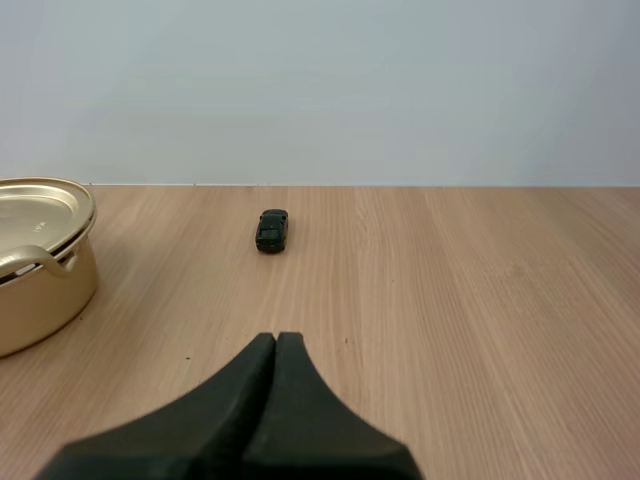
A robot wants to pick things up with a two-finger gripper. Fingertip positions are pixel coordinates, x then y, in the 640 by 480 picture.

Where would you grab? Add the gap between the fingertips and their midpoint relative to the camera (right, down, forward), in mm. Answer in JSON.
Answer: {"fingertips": [[249, 234], [296, 233]], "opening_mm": 47, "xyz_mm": [-50, -10, 390]}

